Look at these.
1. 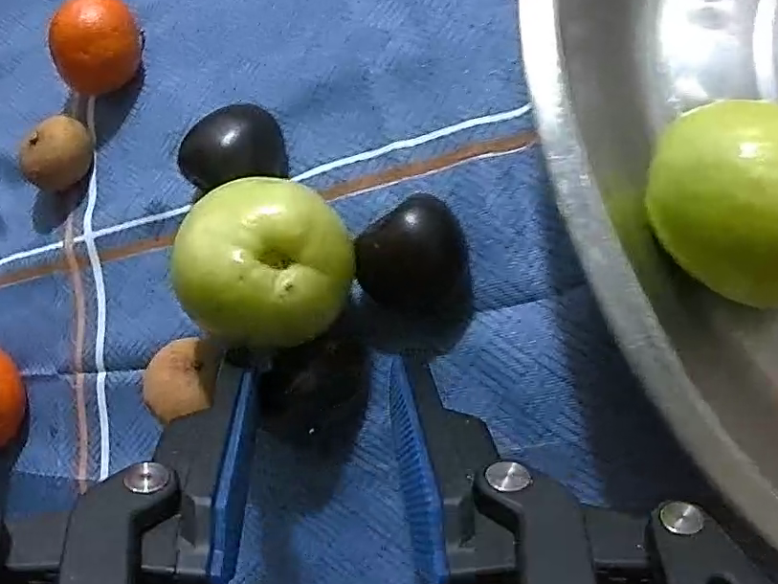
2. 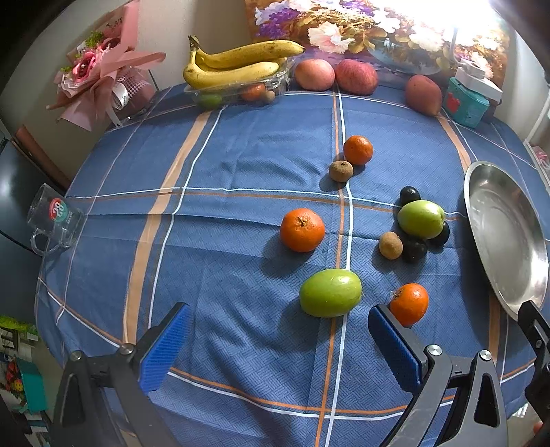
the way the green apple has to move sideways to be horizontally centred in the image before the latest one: right.
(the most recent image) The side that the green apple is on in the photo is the right.
